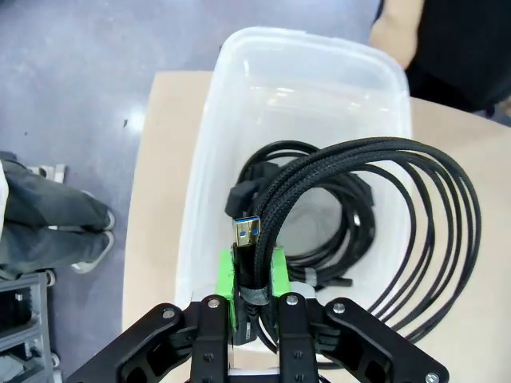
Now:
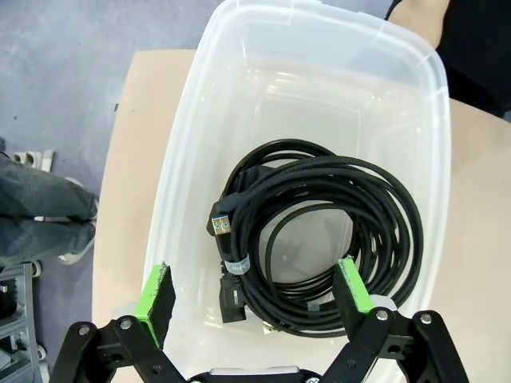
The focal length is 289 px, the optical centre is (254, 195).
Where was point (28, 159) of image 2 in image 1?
[41, 173]
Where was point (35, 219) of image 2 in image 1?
[50, 228]
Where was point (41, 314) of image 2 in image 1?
[55, 323]
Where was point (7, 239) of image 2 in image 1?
[26, 246]
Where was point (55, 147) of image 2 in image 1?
[67, 161]
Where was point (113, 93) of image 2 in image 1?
[122, 110]
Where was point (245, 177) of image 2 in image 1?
[253, 171]
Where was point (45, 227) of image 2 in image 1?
[62, 236]
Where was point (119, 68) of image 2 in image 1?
[126, 85]
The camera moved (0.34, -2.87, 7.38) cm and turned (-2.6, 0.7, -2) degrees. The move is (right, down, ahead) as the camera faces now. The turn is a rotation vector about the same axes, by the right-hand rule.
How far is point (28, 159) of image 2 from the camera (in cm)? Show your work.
In image 1: (41, 173)
Lens distortion: too large to triangulate
Depth: about 113.6 cm
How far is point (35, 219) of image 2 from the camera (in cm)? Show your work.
In image 1: (50, 228)
Lens distortion: too large to triangulate
Depth: about 82.8 cm
